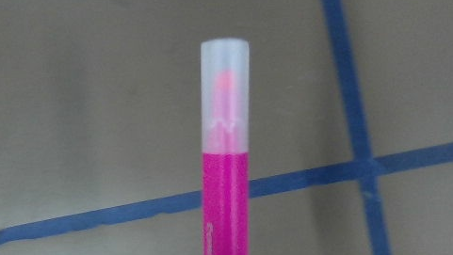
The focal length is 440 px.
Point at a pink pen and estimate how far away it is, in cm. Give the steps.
Pixel: (224, 56)
Opposite edges: (203, 223), (247, 223)
Size in pixels = 247 - 203 = 44 px
True size ≈ 1.4 cm
Distance from the camera = focal length · true size / size in pixels = 440 · 1.4 / 44 = 14.0 cm
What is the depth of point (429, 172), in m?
0.234
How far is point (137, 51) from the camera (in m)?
0.243
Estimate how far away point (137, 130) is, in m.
0.249
